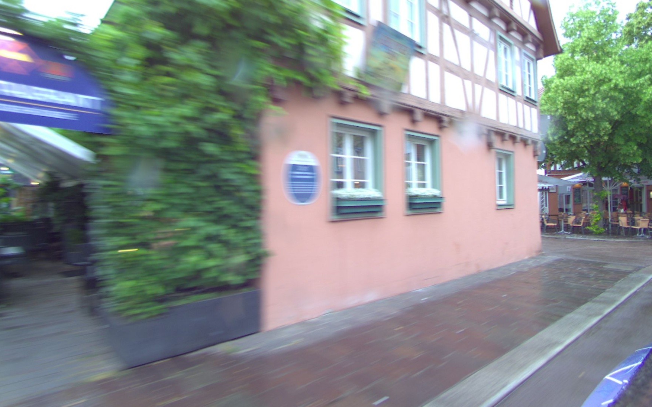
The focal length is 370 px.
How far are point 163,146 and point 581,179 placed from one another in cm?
2325

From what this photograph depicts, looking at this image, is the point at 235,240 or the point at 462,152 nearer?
the point at 235,240

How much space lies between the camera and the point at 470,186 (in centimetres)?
735

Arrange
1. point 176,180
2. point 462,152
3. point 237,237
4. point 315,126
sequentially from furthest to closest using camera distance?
point 462,152, point 315,126, point 237,237, point 176,180

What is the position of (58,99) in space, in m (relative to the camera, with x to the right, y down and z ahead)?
(-2.16, -0.81, 2.93)

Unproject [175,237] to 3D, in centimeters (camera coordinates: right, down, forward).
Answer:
(-146, 32, 357)

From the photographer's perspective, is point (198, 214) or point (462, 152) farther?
point (462, 152)

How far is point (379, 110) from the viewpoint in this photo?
17.7 ft

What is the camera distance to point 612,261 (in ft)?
28.1

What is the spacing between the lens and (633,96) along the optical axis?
14118mm

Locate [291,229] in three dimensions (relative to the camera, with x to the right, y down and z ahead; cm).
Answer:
(-41, 29, 436)

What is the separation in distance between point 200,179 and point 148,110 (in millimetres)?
825

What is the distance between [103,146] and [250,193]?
56.4 inches

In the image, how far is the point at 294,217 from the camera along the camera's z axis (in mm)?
4414

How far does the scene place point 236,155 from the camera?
3996mm

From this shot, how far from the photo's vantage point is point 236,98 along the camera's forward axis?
411 centimetres

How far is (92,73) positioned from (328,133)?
8.66ft

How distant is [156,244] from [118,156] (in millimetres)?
911

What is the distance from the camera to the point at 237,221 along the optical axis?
396cm

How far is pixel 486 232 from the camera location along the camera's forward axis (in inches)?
307

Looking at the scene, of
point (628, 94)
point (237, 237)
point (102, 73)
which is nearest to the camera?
point (102, 73)

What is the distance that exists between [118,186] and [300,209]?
197 centimetres

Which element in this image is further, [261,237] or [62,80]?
[261,237]
